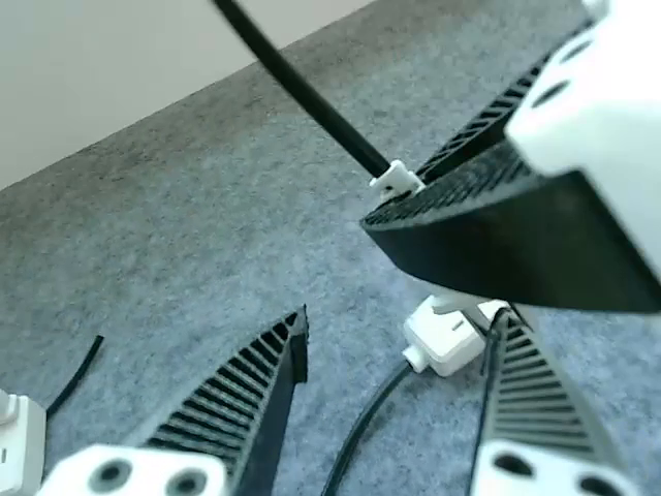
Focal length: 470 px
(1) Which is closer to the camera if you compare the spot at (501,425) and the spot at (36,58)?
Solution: The spot at (501,425)
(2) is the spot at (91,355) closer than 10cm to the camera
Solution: No
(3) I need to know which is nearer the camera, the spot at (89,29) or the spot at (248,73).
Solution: The spot at (89,29)
